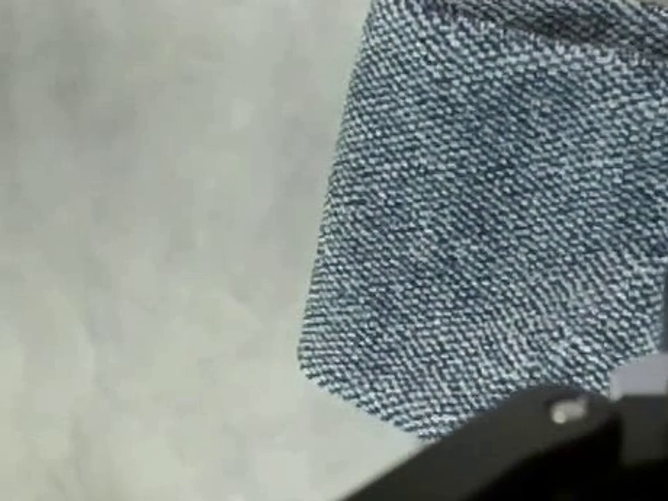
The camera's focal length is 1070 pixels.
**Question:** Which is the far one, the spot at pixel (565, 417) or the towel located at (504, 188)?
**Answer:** The towel located at (504, 188).

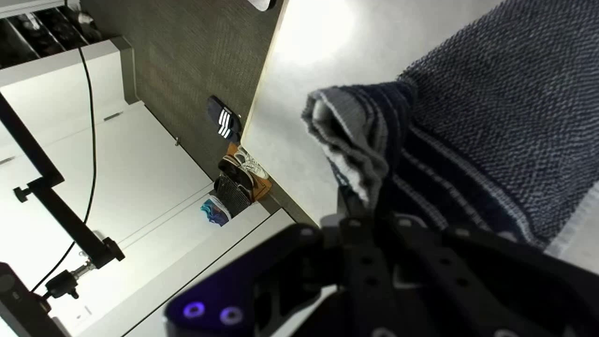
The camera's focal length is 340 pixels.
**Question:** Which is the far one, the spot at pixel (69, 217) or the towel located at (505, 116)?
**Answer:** The spot at pixel (69, 217).

